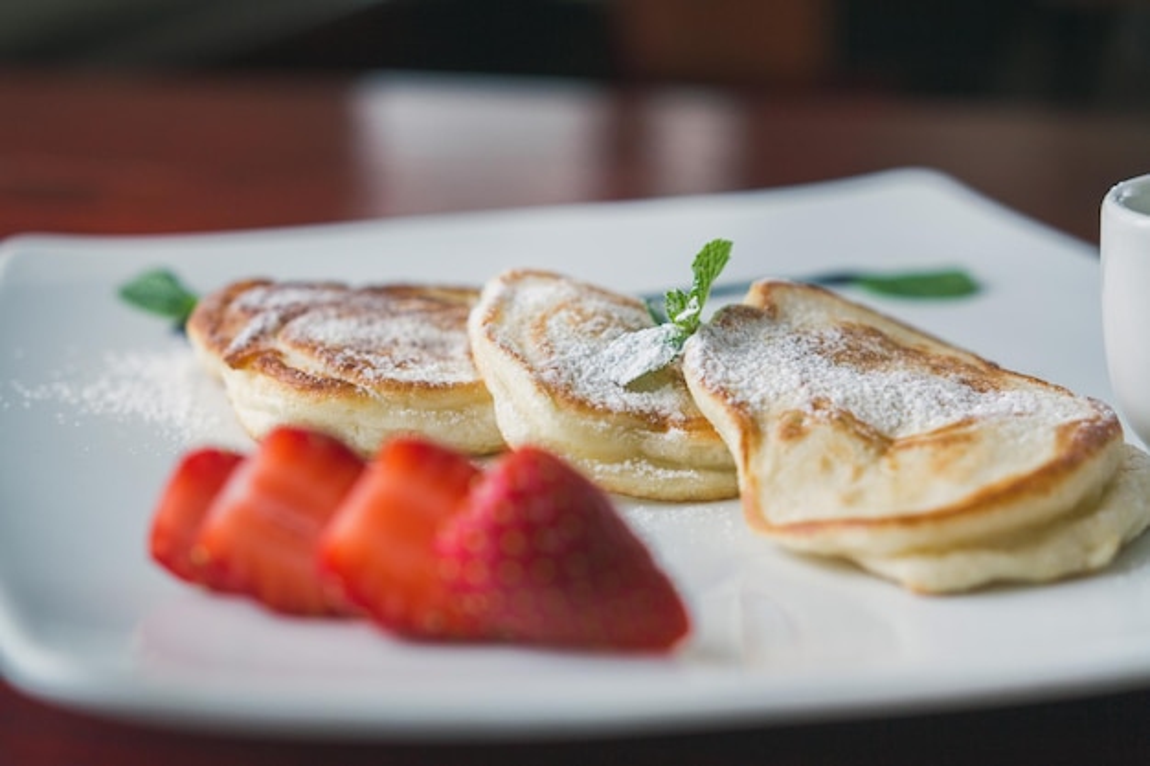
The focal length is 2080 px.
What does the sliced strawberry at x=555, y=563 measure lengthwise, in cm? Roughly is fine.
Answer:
Around 3cm long.
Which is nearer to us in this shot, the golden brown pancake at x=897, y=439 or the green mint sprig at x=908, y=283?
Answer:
The golden brown pancake is nearer the lens.
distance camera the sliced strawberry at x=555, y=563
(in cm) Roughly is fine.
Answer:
About 29cm.
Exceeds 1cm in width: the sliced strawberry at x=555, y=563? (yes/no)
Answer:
Yes.
